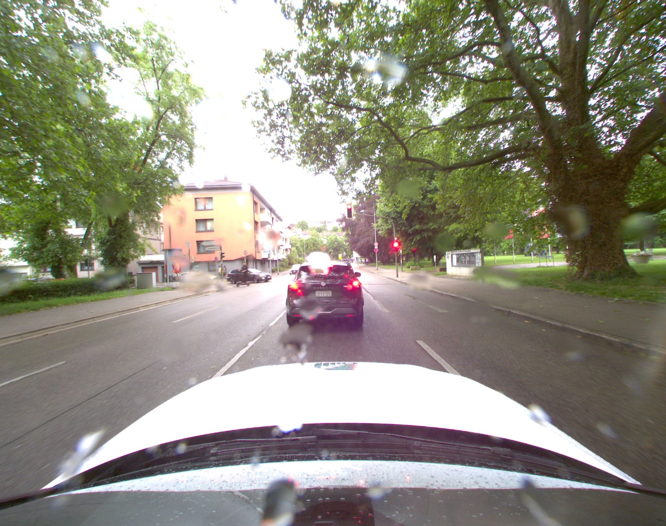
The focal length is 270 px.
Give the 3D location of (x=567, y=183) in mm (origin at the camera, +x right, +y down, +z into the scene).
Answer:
(8129, -2719, 9224)

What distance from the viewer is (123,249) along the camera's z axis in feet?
57.9

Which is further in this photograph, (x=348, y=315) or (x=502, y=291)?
(x=502, y=291)

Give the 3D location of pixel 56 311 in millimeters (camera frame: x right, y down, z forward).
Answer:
(-10539, 1809, 10085)

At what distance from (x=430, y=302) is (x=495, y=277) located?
7316 mm

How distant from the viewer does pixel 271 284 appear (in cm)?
2073

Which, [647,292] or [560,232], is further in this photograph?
[560,232]

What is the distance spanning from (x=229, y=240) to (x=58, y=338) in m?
28.9

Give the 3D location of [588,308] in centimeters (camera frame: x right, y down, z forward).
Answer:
(654, 114, 685)

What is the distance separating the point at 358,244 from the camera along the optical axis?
56743 millimetres

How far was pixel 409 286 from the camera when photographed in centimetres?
1596

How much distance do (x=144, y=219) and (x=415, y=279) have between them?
18076 mm

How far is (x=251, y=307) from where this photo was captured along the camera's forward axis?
31.0 feet

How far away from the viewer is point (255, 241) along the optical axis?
36.2 m

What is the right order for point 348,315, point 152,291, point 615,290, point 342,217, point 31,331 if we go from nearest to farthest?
1. point 348,315
2. point 31,331
3. point 615,290
4. point 152,291
5. point 342,217

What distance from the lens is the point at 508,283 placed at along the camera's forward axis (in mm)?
12383

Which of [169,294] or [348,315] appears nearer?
[348,315]

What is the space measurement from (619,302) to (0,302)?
74.7ft

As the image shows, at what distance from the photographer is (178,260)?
21.7 meters

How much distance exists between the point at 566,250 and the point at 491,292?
3.22 m

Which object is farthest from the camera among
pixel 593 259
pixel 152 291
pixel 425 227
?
pixel 425 227

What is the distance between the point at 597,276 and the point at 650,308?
4.50 meters

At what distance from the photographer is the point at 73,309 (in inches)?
404
